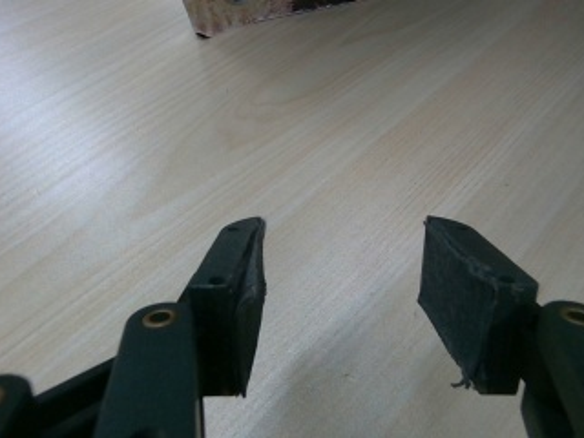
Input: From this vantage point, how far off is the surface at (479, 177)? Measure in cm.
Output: 16.4 centimeters
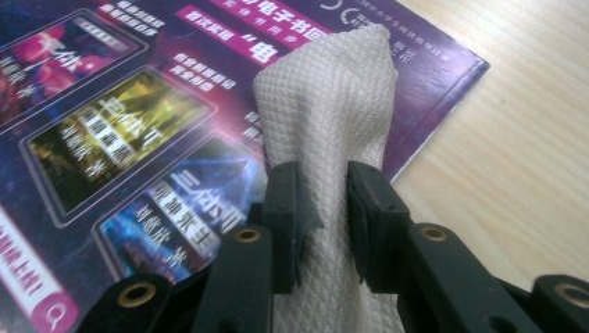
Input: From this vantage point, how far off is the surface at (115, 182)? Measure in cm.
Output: 11.1 centimeters
